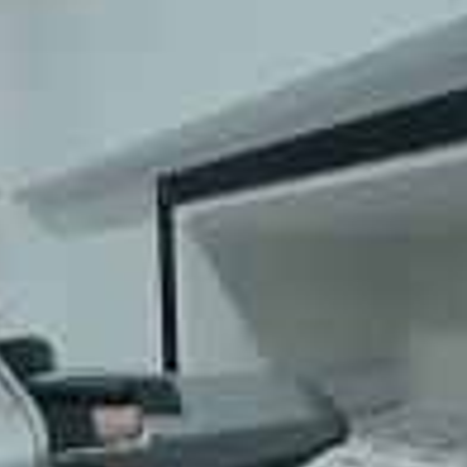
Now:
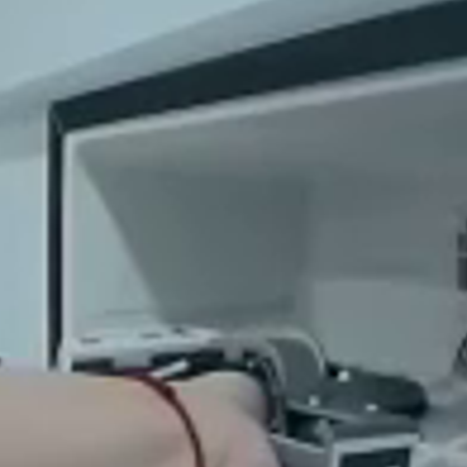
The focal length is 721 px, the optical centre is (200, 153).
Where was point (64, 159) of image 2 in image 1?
[174, 231]
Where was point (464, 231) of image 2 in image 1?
out of view
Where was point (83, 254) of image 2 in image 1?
[196, 320]
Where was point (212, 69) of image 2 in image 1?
[319, 140]
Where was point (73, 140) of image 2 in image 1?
[181, 213]
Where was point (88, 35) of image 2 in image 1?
[162, 109]
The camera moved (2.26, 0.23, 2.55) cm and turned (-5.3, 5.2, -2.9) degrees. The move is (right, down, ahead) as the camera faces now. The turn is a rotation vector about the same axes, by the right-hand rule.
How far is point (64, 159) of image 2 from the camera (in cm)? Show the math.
Same point in image 1: (174, 231)
Lens distortion: small
Without the rotation = (174, 231) rotated by (5.3, -5.2, 2.9) degrees = (106, 161)
Shift in x = 106 - 64 = 42 px
Pixels from centre = 106 - 200 = -94 px
Depth = (focal length * move right - pixels from centre * move ahead) / shift = (721 * 2.26 - (-94) * 2.55) / 42 = (1629.46 - (-239.7)) / 42 = 1869.16 / 42 = 44.5 cm
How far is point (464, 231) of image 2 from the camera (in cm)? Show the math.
Same point in image 1: out of view, so can't triangulate
Depth ~ 44.4 cm
